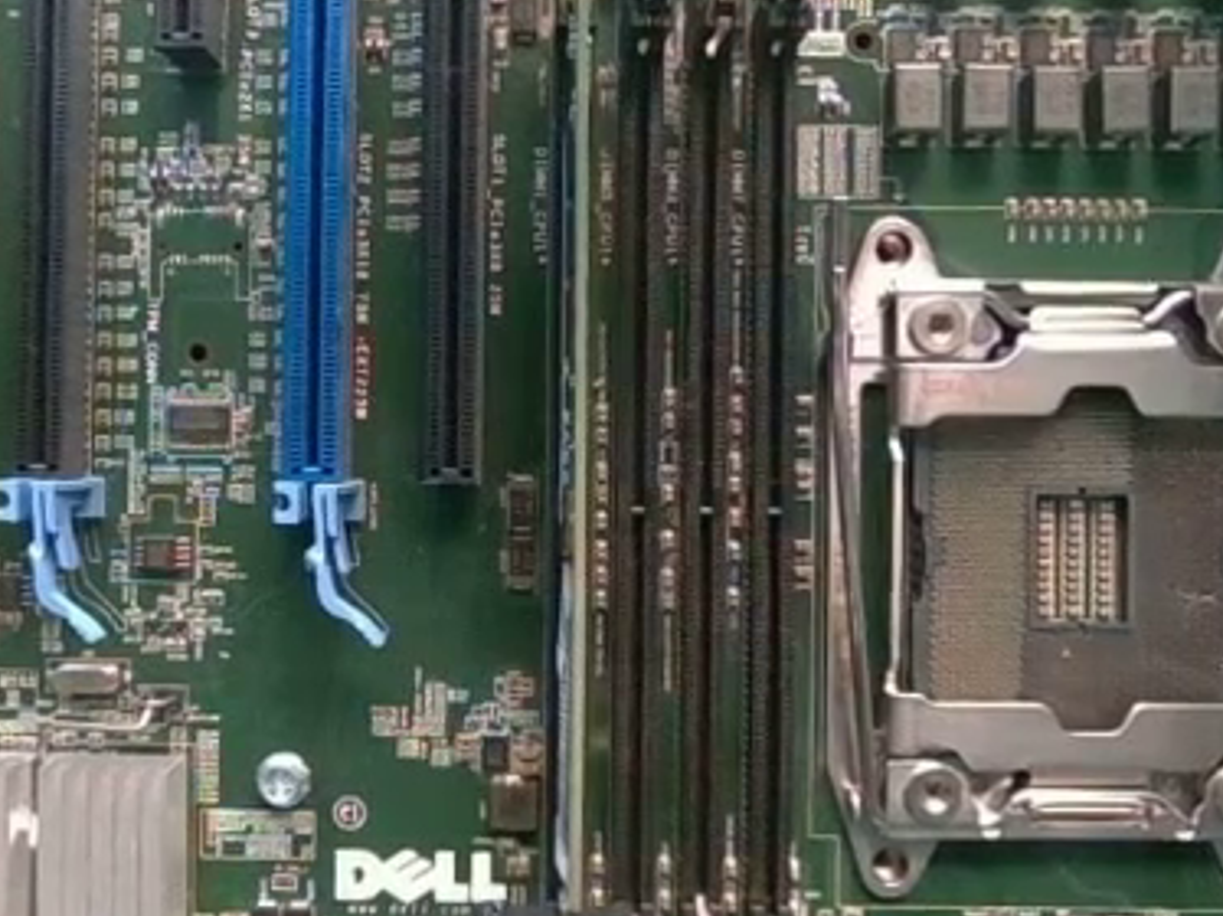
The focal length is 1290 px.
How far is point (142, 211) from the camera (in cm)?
20.2
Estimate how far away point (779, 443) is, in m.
0.198
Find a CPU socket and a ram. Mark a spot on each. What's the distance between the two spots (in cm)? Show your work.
CPU socket: at (1087, 551), depth ≈ 19.7 cm
Ram: at (567, 469), depth ≈ 18.4 cm
Offset across the image ≈ 8.1 cm
Depth offset = 19.7 − 18.4 = 1.3 cm
Straight-line distance = √(offset across the image² + depth offset²) = √(8.1² + 1.3²) = 8.2 cm
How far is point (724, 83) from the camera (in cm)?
19.7
